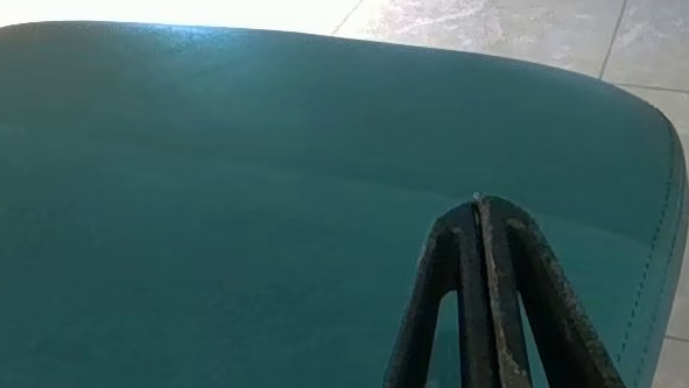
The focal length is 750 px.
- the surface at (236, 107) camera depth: 33.1 cm
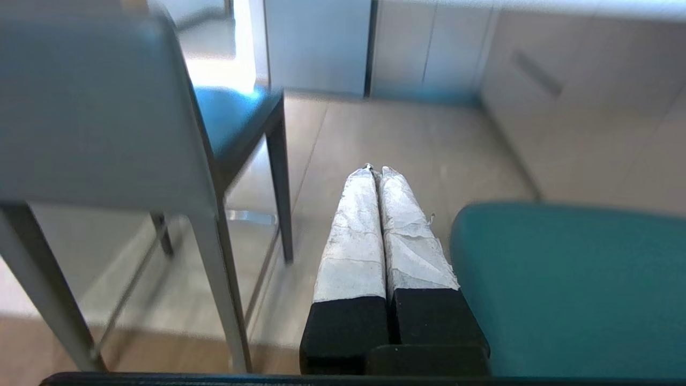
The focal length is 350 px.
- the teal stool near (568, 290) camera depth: 31.5 cm
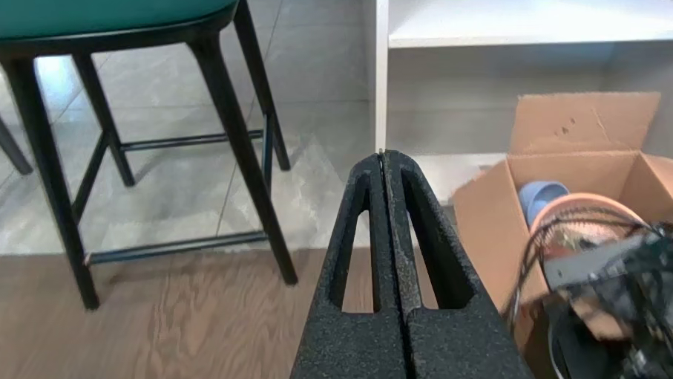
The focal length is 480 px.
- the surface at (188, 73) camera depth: 167.3 cm
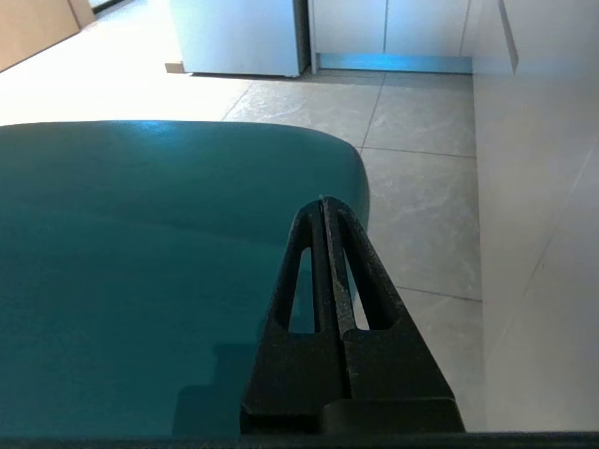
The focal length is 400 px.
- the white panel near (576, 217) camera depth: 39.3 cm
